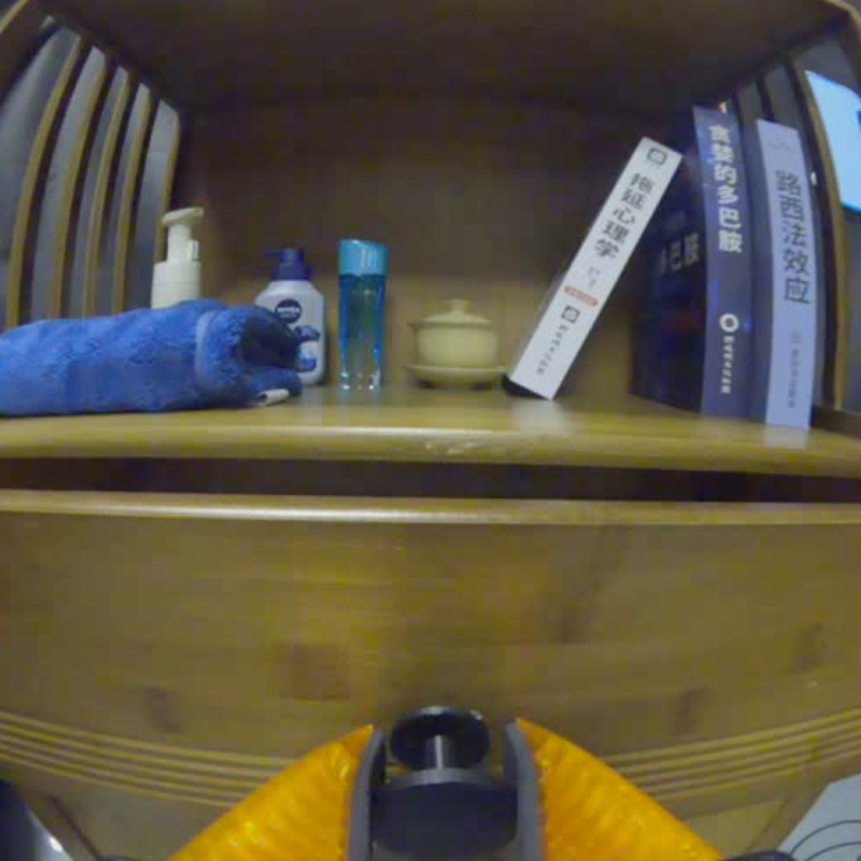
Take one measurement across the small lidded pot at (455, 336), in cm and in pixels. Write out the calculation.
True span ~ 6.7 cm
Edges: (412, 343), (499, 343)
Span in pixels = 499 - 412 = 87 px
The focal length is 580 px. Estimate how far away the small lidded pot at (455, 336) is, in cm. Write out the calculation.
Distance from the camera = focal length * true span / span in pixels = 580 * 6.7 / 87 = 44.7 cm
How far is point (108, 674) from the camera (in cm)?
15.5
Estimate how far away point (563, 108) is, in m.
0.444
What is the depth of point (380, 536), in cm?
14.6
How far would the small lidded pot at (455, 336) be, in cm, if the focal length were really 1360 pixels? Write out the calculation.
Distance from the camera = focal length * true span / span in pixels = 1360 * 6.7 / 87 = 104.7 cm
